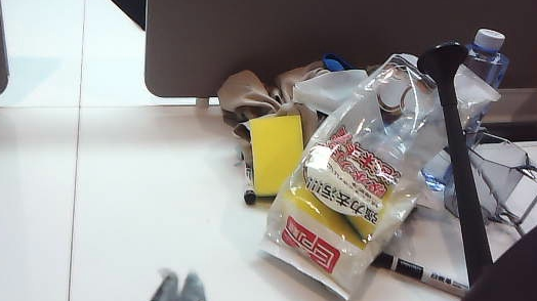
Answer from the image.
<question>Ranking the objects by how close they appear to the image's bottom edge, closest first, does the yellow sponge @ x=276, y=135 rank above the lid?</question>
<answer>yes</answer>
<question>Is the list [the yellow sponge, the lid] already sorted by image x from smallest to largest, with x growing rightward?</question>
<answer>yes</answer>
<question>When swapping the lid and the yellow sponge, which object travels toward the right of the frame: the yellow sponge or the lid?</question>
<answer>the yellow sponge</answer>
